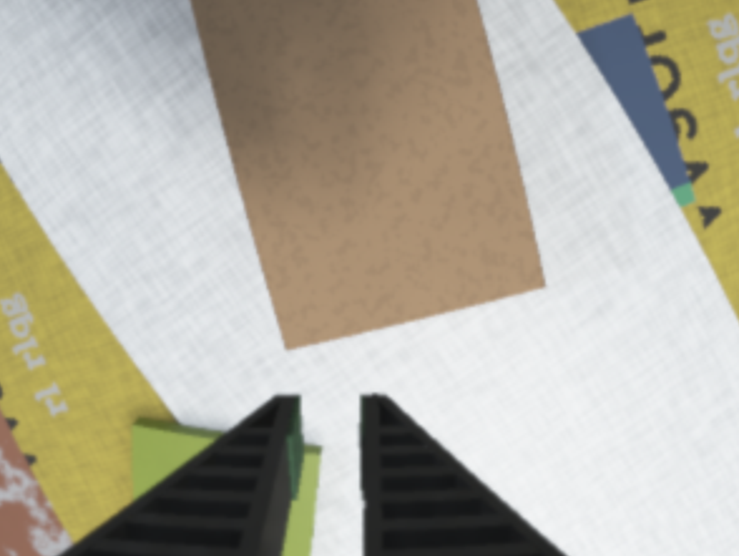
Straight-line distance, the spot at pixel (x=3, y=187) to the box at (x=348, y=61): 15.6 cm.
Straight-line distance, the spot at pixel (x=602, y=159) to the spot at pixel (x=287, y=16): 12.6 cm.
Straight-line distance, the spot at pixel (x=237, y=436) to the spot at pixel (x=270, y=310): 13.6 cm.
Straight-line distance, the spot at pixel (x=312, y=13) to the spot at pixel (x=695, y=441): 23.0 cm.
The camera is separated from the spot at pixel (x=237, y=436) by 13.3 cm.
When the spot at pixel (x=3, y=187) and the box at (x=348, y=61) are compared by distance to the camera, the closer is the box at (x=348, y=61).
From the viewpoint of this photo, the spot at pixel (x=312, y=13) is 20.9 cm away.
